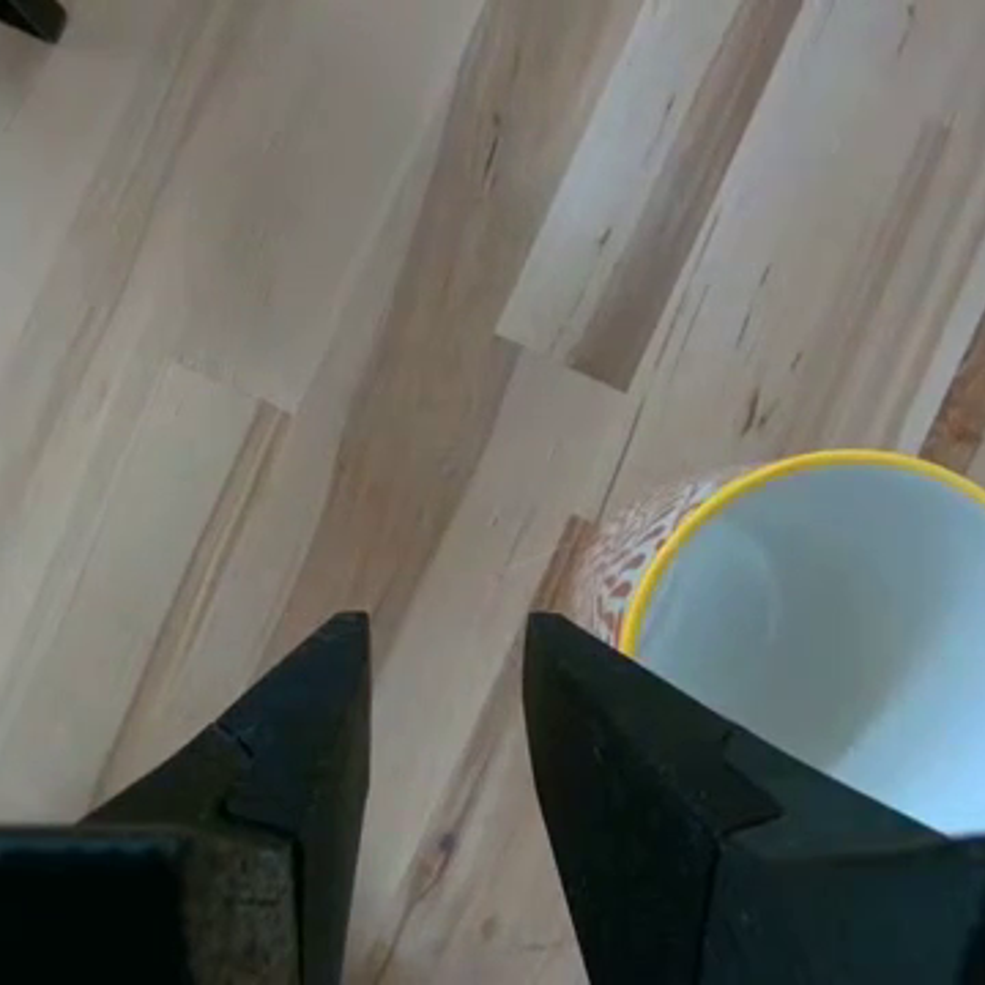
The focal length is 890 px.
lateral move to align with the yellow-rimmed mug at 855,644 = Right: 5 in
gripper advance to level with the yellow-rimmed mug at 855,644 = 5 in
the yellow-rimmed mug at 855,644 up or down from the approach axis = Down
